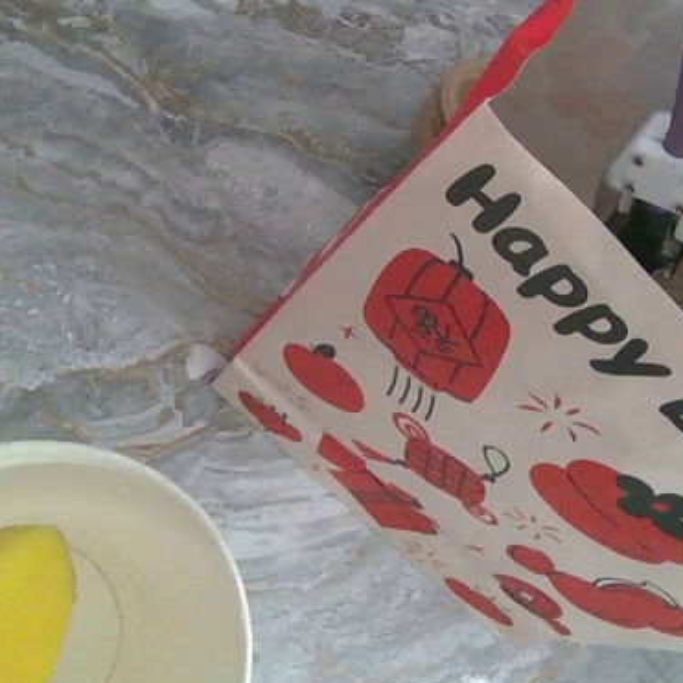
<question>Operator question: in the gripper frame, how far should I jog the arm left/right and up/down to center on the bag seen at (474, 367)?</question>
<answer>Aligning the claw with the bag seen at (474, 367) in the tool frame takes 1.4 centimeters right and 4.2 centimeters down.</answer>
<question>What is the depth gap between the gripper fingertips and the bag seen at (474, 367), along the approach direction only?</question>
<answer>The axial distance from the jaws to the bag seen at (474, 367) is 11.9 centimeters.</answer>
